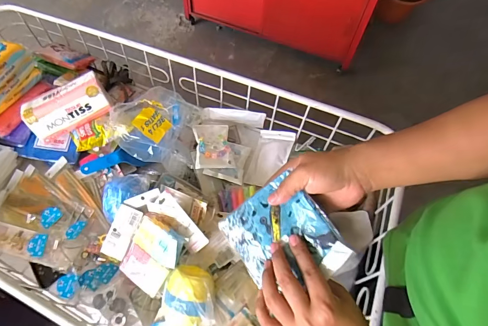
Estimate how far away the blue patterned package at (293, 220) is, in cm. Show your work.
Opposite edges: (263, 186), (332, 277)
Real size ≈ 14.5 cm
Size in pixels = √((332 - 263)² + (277 - 186)²) = 114 px
Focal length ≈ 320 px
Depth = focal length × real size / size in pixels = 320 × 14.5 / 114 = 40.7 cm
